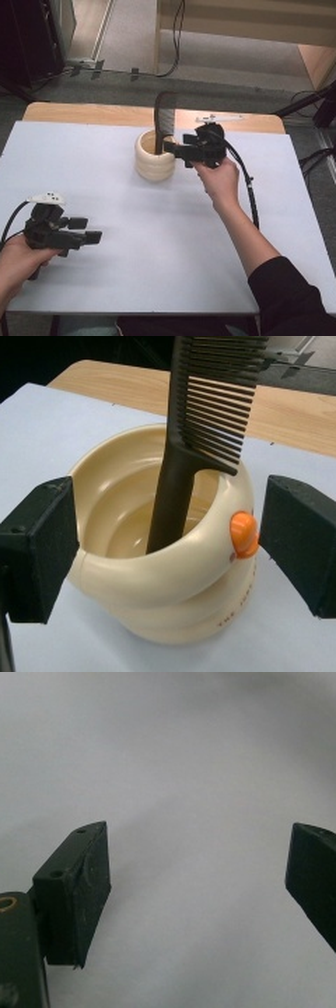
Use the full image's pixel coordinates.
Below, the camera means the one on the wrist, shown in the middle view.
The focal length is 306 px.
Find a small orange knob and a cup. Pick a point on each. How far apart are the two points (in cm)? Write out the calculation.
Small orange knob: at (243, 534), depth ~ 12.3 cm
Cup: at (167, 581), depth ~ 12.3 cm
Offset in the image plane ~ 3.6 cm
Depth offset = 12.3 - 12.3 = 0.0 cm
Straight-line distance = sqrt(offset in the image plane**2 + depth offset**2) = sqrt(3.6**2 + 0.0**2) = 3.6 cm
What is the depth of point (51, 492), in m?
0.091
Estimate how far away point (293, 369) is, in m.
1.405
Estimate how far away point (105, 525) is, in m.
0.187
